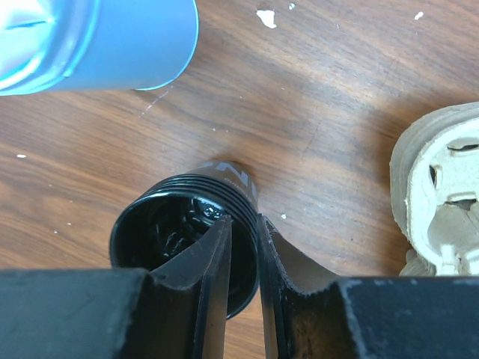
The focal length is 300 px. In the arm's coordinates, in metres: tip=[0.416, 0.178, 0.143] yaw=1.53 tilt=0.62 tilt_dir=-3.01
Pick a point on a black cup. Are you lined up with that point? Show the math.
Black cup: at (170, 217)
Spot straight below the gripper: (247, 206)
Error right in the picture ~ -0.058 m
Error up in the picture ~ -0.022 m
Picture right, in the arm's axes = (cos(yaw), sin(yaw)) = (cos(1.53), sin(1.53)) = (0.041, 0.999)
Picture up, in the arm's axes = (-sin(yaw), cos(yaw)) = (-0.999, 0.041)
Move = error right * picture right + error up * picture up = -0.058 * (0.041, 0.999) + (-0.022) * (-0.999, 0.041) = (0.020, -0.059) m
New position = tip + move = (0.416, 0.178) + (0.020, -0.059) = (0.436, 0.119) m
Length of the move = sqrt(0.020**2 + (-0.059)**2) = 0.062 m
Lined up (within 0.02 m)? 0.062 >= 0.02, so no
